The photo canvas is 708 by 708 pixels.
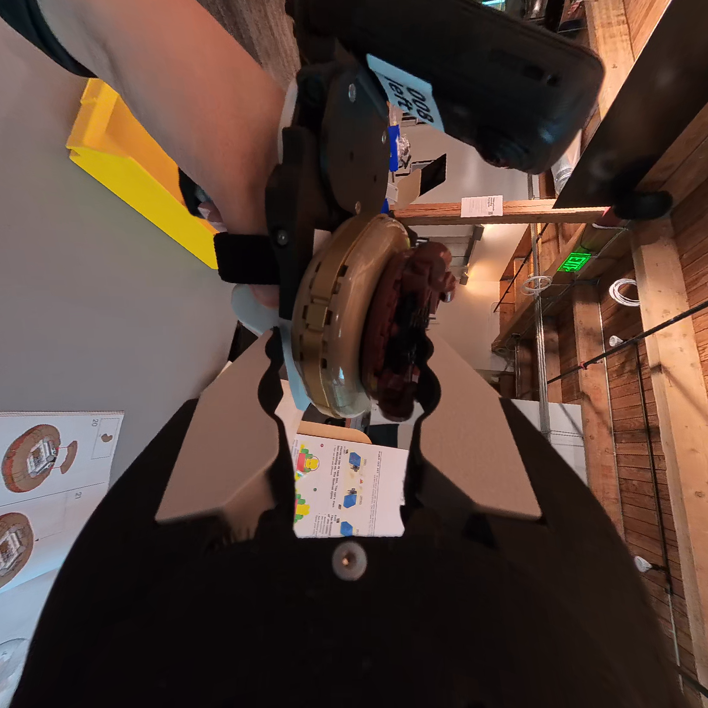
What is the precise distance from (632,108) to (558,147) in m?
3.327

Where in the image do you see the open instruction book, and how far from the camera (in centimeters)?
[53, 482], 36.3 centimeters

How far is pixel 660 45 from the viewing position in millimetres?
1833

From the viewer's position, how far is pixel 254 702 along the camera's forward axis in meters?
0.037

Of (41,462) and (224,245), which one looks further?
(41,462)

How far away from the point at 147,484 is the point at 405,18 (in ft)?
0.525

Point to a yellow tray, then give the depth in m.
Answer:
[126, 160], 0.335 m

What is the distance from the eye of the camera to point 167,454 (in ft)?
0.240

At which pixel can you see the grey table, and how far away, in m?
[96, 306], 0.397 m

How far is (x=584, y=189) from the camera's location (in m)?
2.841

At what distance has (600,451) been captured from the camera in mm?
3539

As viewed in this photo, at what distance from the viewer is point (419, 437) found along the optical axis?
0.078 meters

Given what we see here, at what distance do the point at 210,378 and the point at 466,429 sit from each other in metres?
0.642

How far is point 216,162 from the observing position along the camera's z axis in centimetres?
12.5

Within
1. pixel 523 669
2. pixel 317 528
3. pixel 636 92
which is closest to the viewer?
pixel 523 669

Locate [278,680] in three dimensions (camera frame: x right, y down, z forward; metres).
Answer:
(-0.010, 0.042, 0.039)

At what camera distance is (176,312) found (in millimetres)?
529

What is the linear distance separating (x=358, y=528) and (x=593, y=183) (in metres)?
3.644

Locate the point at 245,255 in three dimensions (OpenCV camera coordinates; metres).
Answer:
(-0.048, -0.043, 0.130)

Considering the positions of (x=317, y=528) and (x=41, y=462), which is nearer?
(x=41, y=462)
